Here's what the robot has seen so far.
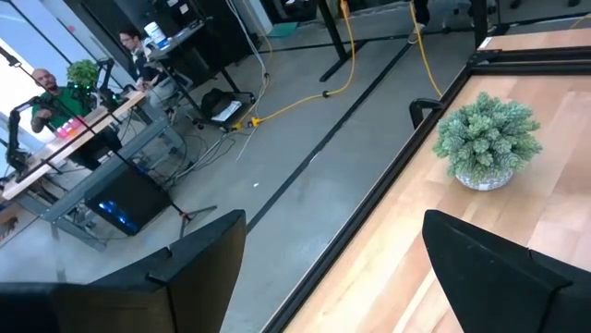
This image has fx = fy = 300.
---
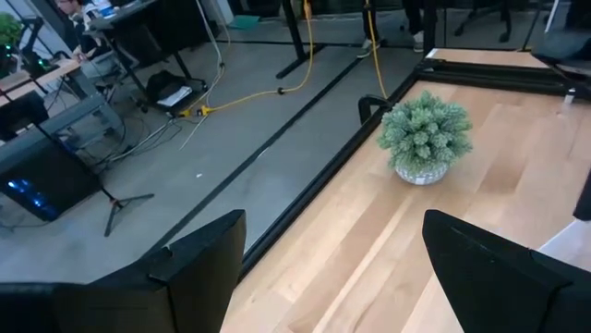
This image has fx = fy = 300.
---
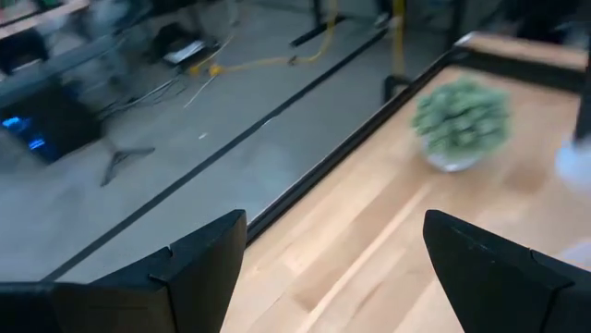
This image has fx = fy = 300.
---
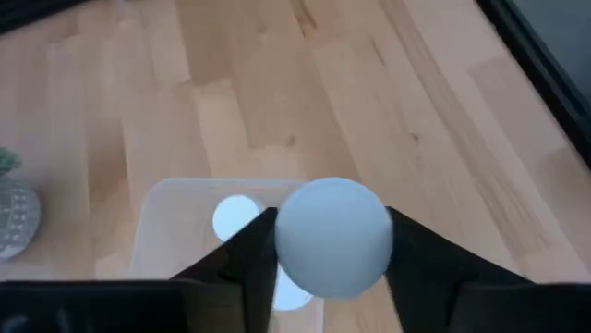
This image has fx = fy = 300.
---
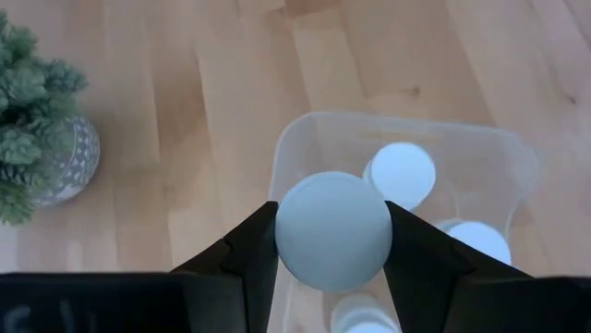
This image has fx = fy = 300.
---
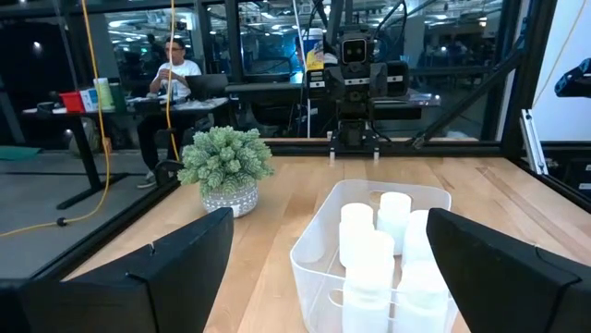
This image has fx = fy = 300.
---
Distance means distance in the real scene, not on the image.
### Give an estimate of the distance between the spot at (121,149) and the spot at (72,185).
My estimate is 0.952 metres.

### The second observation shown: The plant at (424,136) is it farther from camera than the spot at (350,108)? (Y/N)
N.

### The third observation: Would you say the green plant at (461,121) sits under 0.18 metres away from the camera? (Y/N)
N.

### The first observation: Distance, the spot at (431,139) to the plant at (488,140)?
They're about 0.208 metres apart.

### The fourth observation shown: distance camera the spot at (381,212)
About 0.096 metres.

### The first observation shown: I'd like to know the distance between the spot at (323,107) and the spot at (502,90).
I get 2.071 metres.

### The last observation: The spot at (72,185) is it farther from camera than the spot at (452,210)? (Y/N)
Y.

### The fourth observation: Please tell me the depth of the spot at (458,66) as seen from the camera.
It's about 0.305 metres away.

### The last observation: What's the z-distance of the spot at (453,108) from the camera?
0.682 metres.

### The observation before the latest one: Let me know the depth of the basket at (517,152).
0.236 metres or so.

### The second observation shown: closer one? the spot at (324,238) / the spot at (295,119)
The closer one is the spot at (324,238).

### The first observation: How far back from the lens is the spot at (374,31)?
3.344 metres or so.

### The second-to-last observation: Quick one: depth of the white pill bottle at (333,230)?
The camera is 0.095 metres from the white pill bottle at (333,230).

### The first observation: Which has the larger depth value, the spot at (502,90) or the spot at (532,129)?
The spot at (502,90) is further.

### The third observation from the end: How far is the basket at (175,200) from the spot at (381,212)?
Just about 0.265 metres.

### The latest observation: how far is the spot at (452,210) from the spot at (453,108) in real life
That's roughly 0.316 metres.

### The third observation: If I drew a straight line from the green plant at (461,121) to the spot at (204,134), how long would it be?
Roughly 1.969 metres in a straight line.

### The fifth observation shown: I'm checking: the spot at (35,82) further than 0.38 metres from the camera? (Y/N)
N.

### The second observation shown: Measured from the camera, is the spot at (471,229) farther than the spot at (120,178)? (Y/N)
N.

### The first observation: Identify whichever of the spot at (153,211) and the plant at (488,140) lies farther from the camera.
I think the spot at (153,211).

